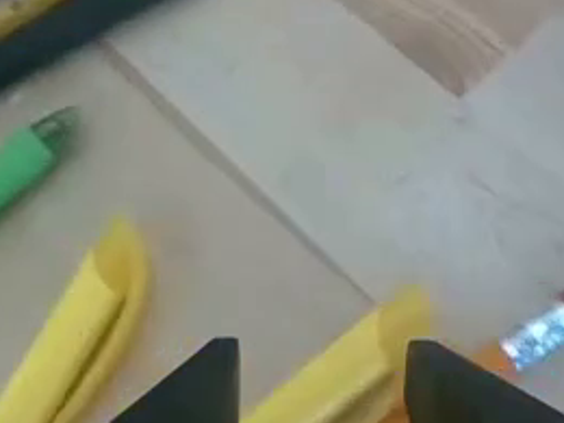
1. Checking: how far is the spot at pixel [400, 81] from the spot at pixel [526, 272], in millimeters?
49 millimetres.
2. If I drew a straight line from the spot at pixel [424, 5] to the spot at pixel [380, 14], how long would it be, in millimeters?
10 millimetres.
3. So how far away from us is the spot at pixel [137, 246] in this picture, in millimeters?
148 millimetres.
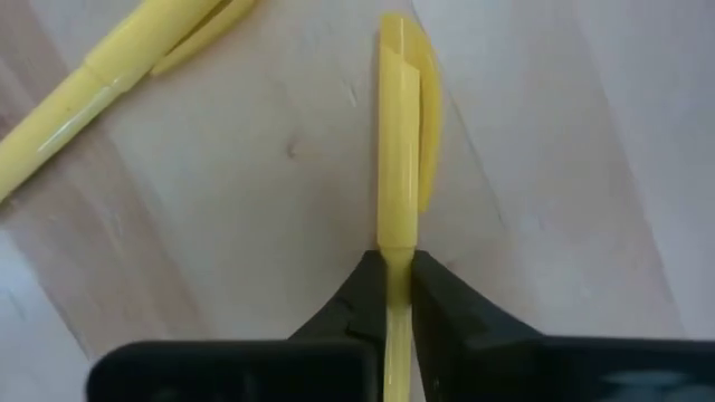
4. Checking: how far is the spot at pixel [20, 170] from the spot at pixel [287, 93], in millimeters?
75 millimetres.
5. If I drew a straight line from the spot at pixel [453, 283] to the spot at pixel [74, 29], how long would it be, in millimeters?
119 millimetres.
6. So how far away from us is the spot at pixel [453, 283] in this picture, in millimeters?
83 millimetres.
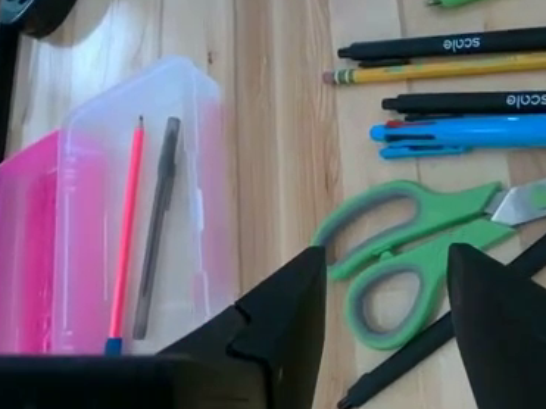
7. Checking: how far is the spot at pixel [515, 25] from the spot at pixel [261, 106], in millimeters?
158 millimetres.
8. If I drew a straight line from the spot at pixel [412, 43] to the spot at pixel [443, 233], how long would it be, in millimeters?
99 millimetres.
9. So how far away from us is the spot at pixel [284, 109] in this picture, in millimeters?
294 millimetres.
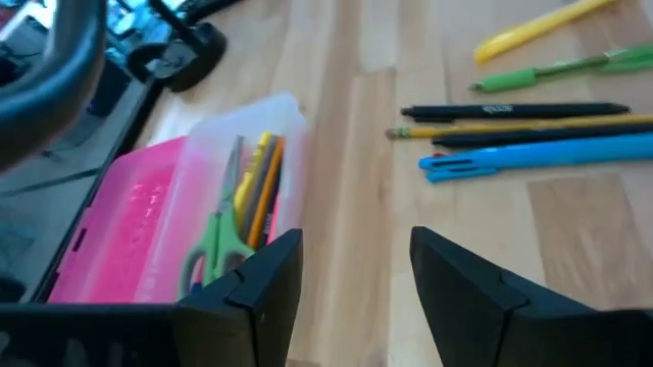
10. Checking: how far is the spot at pixel [398, 291] from the spot at pixel [576, 32], in millimeters?
236 millimetres.
11. If I drew a straight line from the spot at pixel [392, 177] to the spot at pixel [230, 212], how long would it be, in millimeters?
142 millimetres.
12. So how far away from us is the spot at pixel [398, 291] in this picture, in millimeters?
212 millimetres.
